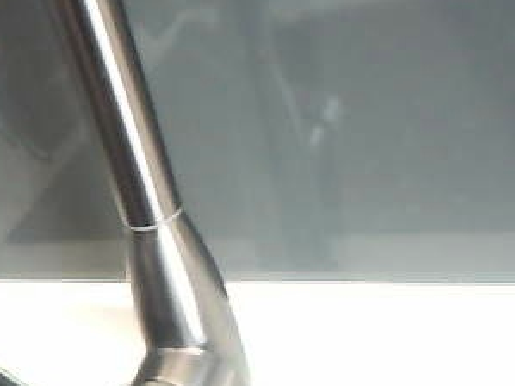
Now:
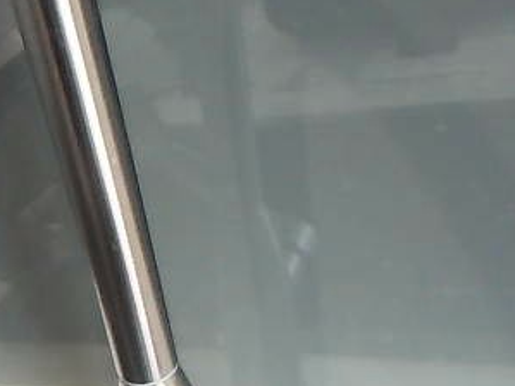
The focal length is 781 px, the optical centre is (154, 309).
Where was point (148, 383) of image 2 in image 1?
[152, 225]
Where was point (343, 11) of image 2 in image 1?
out of view
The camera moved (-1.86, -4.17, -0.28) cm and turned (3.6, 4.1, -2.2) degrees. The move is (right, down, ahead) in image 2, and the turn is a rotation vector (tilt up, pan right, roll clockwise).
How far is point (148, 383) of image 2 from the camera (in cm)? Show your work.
Match in image 1: (152, 225)
Lens distortion: small
Without the rotation = (152, 225) rotated by (-3.6, -4.1, 2.2) degrees = (98, 273)
Shift in y = 273 - 383 = -110 px
Pixels from centre = 273 - 309 = -36 px
Depth = (focal length · move down - pixels from centre · move ahead) / shift = (781 · (-4.17) - (-36) · (-0.28)) / (-110) = (-3256.77 - 10.08) / (-110) = -3266.85 / (-110) = 29.7 cm
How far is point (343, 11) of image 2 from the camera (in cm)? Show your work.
Match in image 1: out of view, so can't triangulate
Depth ≈ 27.8 cm
